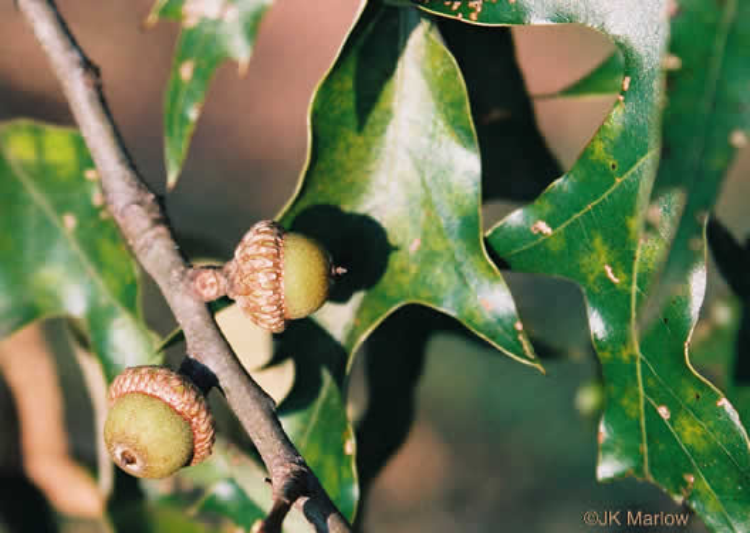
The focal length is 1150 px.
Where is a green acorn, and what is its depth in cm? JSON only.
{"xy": [156, 422], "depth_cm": 14.3}
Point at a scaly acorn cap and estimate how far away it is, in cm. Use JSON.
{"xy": [171, 398], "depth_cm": 14.3}
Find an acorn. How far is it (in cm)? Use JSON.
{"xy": [277, 276], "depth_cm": 15.2}
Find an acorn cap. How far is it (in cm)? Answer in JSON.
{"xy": [259, 276], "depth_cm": 15.2}
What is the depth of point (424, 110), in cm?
16.2
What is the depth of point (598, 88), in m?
0.174
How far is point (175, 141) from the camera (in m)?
0.174
